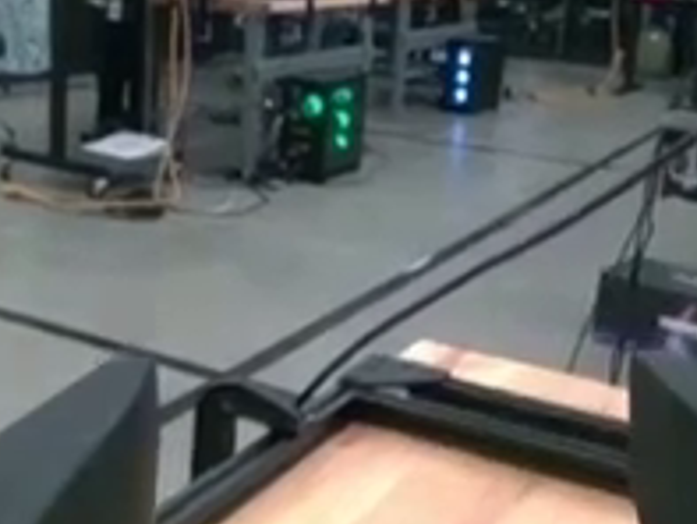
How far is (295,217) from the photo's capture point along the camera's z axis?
4.552m

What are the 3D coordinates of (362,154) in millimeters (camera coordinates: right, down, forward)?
(59, -521, 5480)

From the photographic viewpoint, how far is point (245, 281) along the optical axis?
380.9 cm

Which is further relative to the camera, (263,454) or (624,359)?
(624,359)

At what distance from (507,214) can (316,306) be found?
4.557 ft

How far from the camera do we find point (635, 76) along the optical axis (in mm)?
6178

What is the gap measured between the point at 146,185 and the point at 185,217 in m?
0.245

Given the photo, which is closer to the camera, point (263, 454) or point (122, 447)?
point (122, 447)

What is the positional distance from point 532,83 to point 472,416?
5.702 m

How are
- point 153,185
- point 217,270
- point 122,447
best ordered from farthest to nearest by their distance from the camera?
point 153,185
point 217,270
point 122,447

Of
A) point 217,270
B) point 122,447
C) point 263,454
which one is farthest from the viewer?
point 217,270

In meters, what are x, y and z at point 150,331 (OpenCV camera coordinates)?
(-0.579, 0.197, 3.315)

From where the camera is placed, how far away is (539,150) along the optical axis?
5716mm

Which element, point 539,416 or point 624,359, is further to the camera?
point 624,359

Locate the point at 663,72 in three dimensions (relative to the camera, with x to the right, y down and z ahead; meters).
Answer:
(1.660, -1.011, 6.136)

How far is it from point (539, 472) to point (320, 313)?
9.263 ft

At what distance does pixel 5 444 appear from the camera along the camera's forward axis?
0.084m

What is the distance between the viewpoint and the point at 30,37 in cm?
554.8

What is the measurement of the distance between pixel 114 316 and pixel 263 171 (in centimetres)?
181.1

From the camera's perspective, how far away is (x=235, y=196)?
477.5 centimetres

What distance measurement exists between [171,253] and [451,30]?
2.734 metres

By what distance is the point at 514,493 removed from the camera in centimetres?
72.2

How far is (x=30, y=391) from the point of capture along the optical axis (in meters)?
2.876
